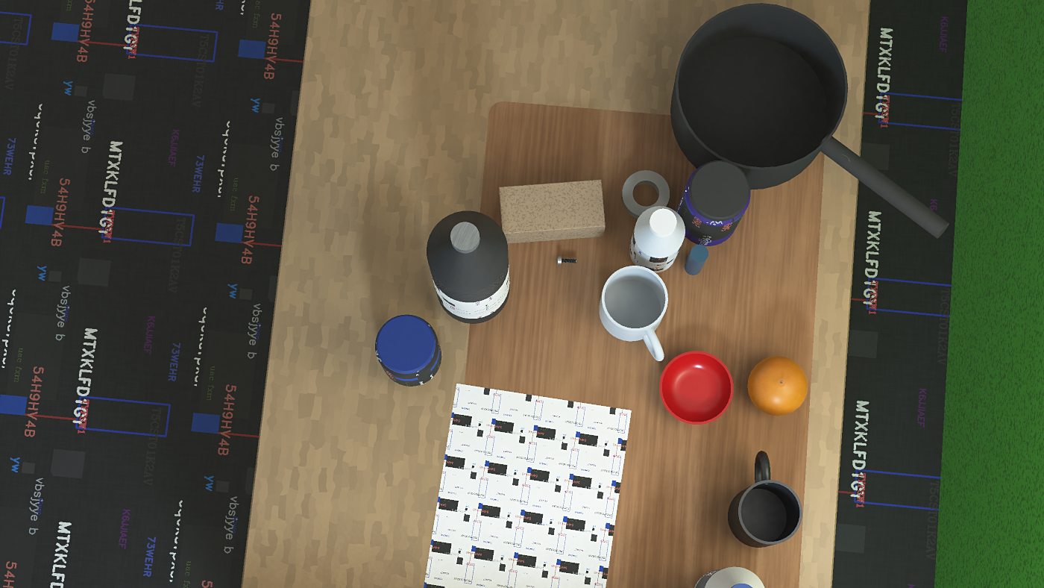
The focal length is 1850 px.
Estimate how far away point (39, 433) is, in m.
3.064
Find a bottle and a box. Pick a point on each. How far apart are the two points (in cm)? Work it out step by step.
Bottle: at (657, 239), depth: about 208.9 cm
Box: at (552, 211), depth: about 217.4 cm
Offset across the image: about 12.2 cm
Depth offset = 217.4 - 208.9 = 8.5 cm
Total distance = sqrt(offset across the image^2 + depth offset^2) = sqrt(12.2^2 + 8.5^2) = 14.9 cm
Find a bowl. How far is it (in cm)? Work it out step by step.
Position in the image: (696, 387)
Opposite edges: (670, 361), (722, 413)
Size in pixels = sqrt((722 - 670)^2 + (413 - 361)^2) = 74 px
Actual size: about 8.6 cm
Depth = focal length * actual size / size in pixels = 1850 * 8.6 / 74 = 215.0 cm
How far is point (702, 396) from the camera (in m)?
2.195
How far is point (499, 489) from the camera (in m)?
2.181
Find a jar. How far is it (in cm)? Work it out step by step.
Position in the image: (714, 202)
Opposite edges: (684, 189), (741, 217)
Size in pixels = sqrt((741 - 684)^2 + (217 - 189)^2) = 64 px
Actual size: about 7.1 cm
Depth = focal length * actual size / size in pixels = 1850 * 7.1 / 64 = 205.2 cm
